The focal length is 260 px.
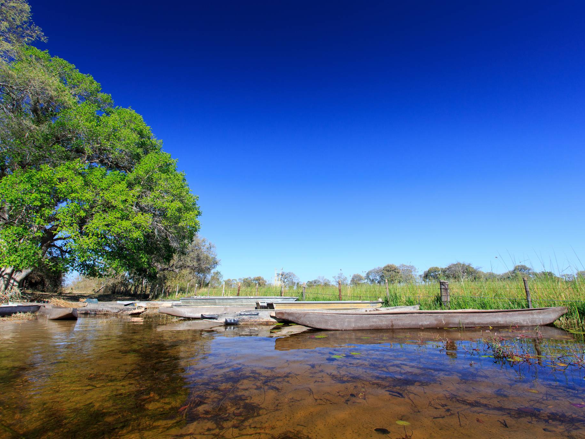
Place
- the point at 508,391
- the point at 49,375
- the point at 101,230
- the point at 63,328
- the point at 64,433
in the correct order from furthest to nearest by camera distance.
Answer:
1. the point at 101,230
2. the point at 63,328
3. the point at 49,375
4. the point at 508,391
5. the point at 64,433

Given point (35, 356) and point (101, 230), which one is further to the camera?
point (101, 230)

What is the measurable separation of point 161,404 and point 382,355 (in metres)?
3.29

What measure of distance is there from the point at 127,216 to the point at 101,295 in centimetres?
1160

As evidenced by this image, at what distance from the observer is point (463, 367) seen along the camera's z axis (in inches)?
143

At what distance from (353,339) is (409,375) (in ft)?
8.06

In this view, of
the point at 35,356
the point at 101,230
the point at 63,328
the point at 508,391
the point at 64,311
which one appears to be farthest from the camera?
the point at 101,230

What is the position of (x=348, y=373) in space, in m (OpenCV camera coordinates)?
(0.75, 2.03, 3.45)

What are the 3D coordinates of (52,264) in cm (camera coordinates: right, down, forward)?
(-1214, 229, 1350)

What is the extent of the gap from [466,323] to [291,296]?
14507 mm

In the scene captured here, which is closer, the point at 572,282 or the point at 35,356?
the point at 35,356

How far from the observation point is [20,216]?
484 inches

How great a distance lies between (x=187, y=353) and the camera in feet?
15.2

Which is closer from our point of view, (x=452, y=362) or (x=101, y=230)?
(x=452, y=362)

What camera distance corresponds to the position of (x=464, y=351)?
455 centimetres

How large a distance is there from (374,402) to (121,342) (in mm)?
5426

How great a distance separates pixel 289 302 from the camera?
33.3ft

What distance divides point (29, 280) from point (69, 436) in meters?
23.7

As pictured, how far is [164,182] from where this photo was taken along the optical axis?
15.7m

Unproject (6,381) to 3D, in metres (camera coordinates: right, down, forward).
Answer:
(-3.44, 1.96, 3.22)

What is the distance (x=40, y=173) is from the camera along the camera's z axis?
1226cm

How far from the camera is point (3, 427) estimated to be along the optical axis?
2184 mm

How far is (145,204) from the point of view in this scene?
15053mm
